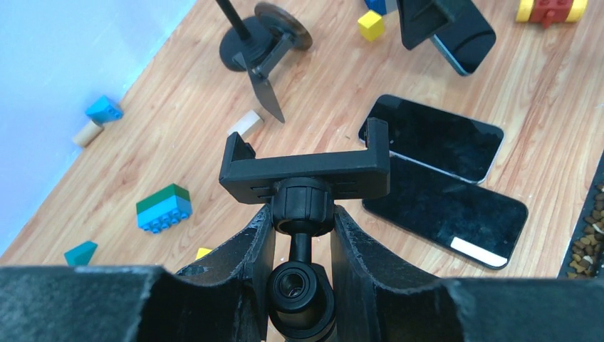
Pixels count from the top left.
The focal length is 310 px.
Depth to the empty stand near (306, 171), please. Report lengths in cm.
12.1 centimetres.
How long would a straight line from the spot at pixel (306, 69) to the empty stand near (306, 171) be in cm?
36.9 centimetres.
Tell me the distance from the viewpoint to the spot at pixel (349, 90). Report lengths in cm.
41.5 centimetres.
